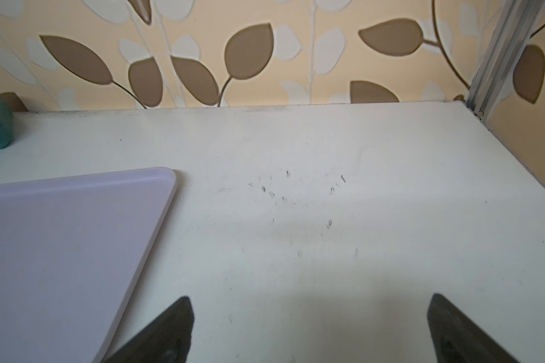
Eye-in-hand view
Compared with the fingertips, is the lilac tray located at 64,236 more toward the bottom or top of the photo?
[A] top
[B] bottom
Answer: [A] top
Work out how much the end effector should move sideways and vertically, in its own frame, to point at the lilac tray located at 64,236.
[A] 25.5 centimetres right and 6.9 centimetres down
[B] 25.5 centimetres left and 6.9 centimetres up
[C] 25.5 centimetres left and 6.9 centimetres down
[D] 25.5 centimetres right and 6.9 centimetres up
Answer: [C] 25.5 centimetres left and 6.9 centimetres down
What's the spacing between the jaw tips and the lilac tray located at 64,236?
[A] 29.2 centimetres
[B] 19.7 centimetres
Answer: [A] 29.2 centimetres
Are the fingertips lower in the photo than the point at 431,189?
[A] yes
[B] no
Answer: [A] yes
